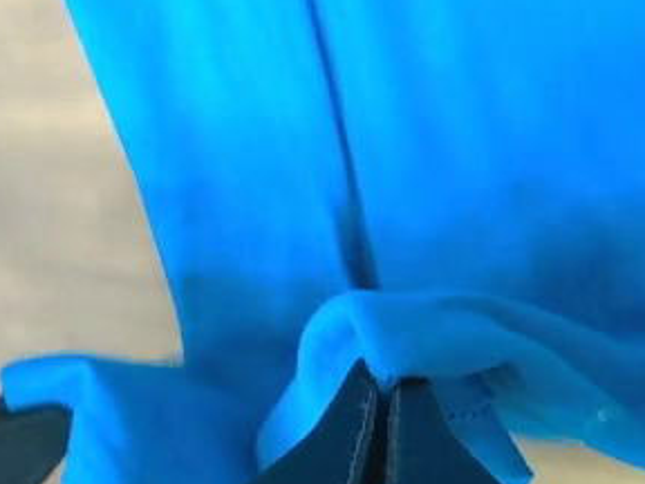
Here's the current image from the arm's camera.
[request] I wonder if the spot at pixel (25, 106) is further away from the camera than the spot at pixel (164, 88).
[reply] yes
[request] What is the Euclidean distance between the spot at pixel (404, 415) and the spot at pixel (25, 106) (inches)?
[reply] about 10.5 inches
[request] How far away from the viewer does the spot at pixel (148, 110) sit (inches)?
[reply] about 11.5 inches
